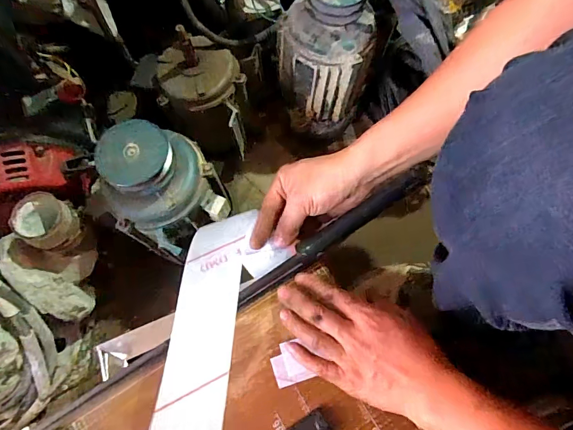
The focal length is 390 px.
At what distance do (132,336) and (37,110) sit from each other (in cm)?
28.1

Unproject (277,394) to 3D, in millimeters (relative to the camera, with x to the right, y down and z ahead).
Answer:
(-9, 171, 366)

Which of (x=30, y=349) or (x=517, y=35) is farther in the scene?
(x=30, y=349)

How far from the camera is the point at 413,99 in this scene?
35.8cm

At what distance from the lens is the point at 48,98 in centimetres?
45.0

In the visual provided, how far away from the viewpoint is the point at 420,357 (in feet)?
1.043

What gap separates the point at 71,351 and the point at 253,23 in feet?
1.816

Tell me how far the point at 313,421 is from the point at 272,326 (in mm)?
93

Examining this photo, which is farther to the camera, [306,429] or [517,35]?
[306,429]

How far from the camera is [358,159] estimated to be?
0.364 m

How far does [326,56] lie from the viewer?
0.493 m

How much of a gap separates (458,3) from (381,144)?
396 millimetres

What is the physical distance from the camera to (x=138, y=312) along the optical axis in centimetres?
58.8

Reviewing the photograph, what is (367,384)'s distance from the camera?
0.334 m

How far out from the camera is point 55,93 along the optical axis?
455 millimetres

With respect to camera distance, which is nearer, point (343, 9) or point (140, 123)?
point (140, 123)

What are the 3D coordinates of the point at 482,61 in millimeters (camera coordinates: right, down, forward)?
(167, -130, 329)

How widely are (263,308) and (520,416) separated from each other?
232mm

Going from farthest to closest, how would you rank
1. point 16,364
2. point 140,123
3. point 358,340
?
point 16,364 > point 140,123 > point 358,340

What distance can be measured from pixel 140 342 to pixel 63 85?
1.028 feet

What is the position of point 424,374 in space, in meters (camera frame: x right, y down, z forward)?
(0.111, 0.129, 0.312)

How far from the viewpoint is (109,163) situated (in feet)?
1.251

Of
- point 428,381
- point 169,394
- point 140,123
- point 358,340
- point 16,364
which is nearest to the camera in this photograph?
point 169,394
